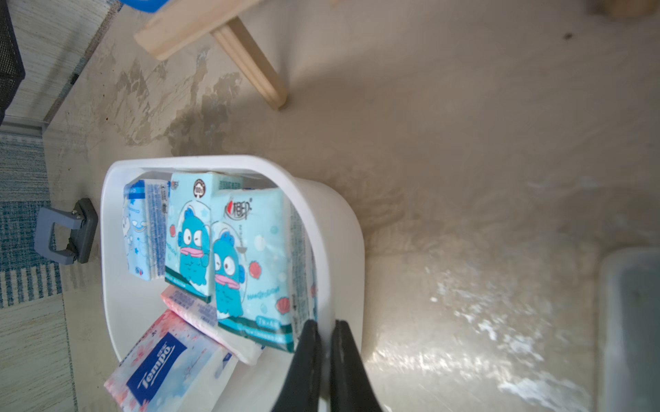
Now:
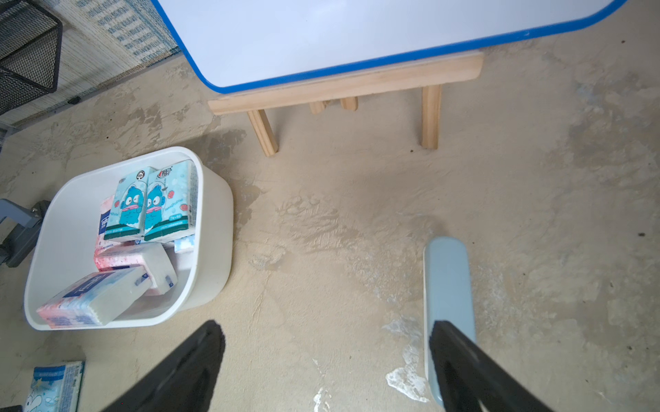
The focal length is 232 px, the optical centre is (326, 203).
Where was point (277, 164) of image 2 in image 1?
[291, 120]
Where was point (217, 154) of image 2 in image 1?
[213, 118]
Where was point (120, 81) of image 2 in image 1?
[100, 41]
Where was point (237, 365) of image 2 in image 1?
hidden
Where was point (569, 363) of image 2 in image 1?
out of view
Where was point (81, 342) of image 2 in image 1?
hidden
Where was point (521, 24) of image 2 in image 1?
out of view
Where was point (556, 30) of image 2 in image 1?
out of view
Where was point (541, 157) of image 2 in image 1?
out of view
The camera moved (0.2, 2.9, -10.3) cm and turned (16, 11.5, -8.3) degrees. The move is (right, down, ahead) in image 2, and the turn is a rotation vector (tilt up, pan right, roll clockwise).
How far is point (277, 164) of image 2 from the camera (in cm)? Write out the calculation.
In image 1: (291, 120)
Lens distortion: small
Without the rotation = (291, 120) rotated by (-16, -11.5, 8.3) degrees = (253, 179)
Parallax in x = 253 - 277 = -24 px
Pixels from centre = 253 - 326 = -73 px
Depth = (focal length · move right - pixels from centre · move ahead) / parallax = (232 · 0.2 - (-73) · (-10.3)) / (-24) = (46.4 - 751.9) / (-24) = -705.5 / (-24) = 29.4 cm
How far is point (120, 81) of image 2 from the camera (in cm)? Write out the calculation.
In image 1: (100, 41)
Lens distortion: small, but non-square pixels can throw off triangulation
Depth ≈ 44.6 cm
